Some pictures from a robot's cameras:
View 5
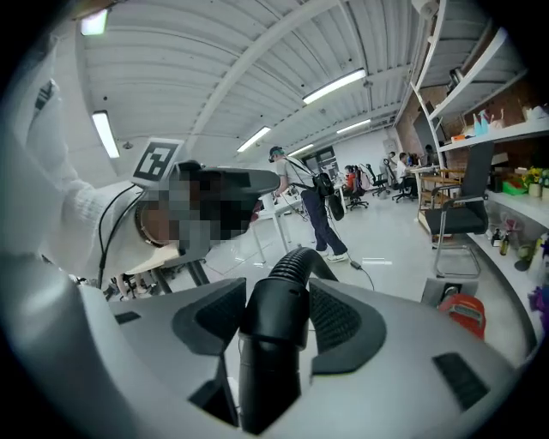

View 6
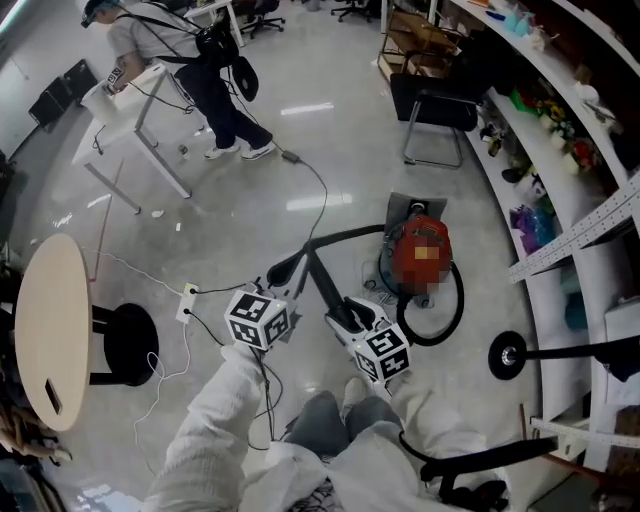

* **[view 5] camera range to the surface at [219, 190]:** 0.4 ft.
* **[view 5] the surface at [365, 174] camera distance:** 9.4 ft.
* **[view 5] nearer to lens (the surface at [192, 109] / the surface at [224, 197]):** The surface at [224, 197].
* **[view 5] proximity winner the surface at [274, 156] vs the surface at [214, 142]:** The surface at [274, 156].
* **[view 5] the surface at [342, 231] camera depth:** 7.1 ft.
